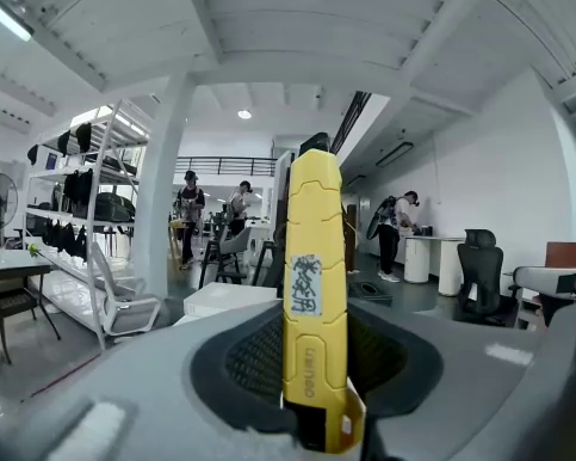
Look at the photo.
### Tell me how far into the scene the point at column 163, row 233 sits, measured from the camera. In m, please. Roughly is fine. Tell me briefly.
Approximately 1.6 metres.

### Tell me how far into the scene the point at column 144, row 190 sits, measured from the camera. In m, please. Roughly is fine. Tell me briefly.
Approximately 1.4 metres.

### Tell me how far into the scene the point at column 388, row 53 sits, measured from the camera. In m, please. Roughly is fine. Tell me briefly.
Approximately 1.1 metres.

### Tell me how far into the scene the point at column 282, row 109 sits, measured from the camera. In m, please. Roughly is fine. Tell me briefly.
Approximately 5.9 metres.

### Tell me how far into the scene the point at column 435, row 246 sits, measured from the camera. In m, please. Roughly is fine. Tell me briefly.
Approximately 2.3 metres.

